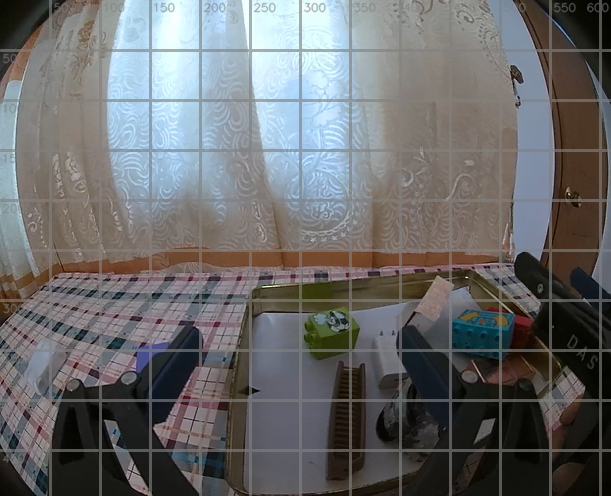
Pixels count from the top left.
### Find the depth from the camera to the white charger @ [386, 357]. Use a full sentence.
The depth at the white charger @ [386, 357] is 175 millimeters.

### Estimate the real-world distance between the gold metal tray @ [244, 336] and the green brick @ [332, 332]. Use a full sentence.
Going straight from the gold metal tray @ [244, 336] to the green brick @ [332, 332] covers 74 millimeters.

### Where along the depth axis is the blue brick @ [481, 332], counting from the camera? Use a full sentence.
From the viewpoint of this photo, the blue brick @ [481, 332] is 158 millimeters away.

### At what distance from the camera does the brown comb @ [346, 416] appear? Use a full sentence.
The depth of the brown comb @ [346, 416] is 133 millimeters.

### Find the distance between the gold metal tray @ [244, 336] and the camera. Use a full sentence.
The distance between the lens and the gold metal tray @ [244, 336] is 186 millimeters.

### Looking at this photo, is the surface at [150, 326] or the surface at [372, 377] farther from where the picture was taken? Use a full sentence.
Comparing the surface at [150, 326] with the surface at [372, 377], the object at greater depth is the surface at [150, 326].

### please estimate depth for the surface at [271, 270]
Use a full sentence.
Measured from the camera, the surface at [271, 270] is 375 millimeters away.

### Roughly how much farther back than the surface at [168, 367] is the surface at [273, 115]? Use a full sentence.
From the camera, the surface at [273, 115] is more distant than the surface at [168, 367] by 206 millimeters.

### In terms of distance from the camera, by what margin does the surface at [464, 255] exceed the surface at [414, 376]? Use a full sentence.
Seen from the camera, the surface at [464, 255] lies further off than the surface at [414, 376] by about 287 millimeters.

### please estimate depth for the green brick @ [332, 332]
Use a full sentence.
In camera coordinates, the green brick @ [332, 332] has a depth of 192 millimeters.

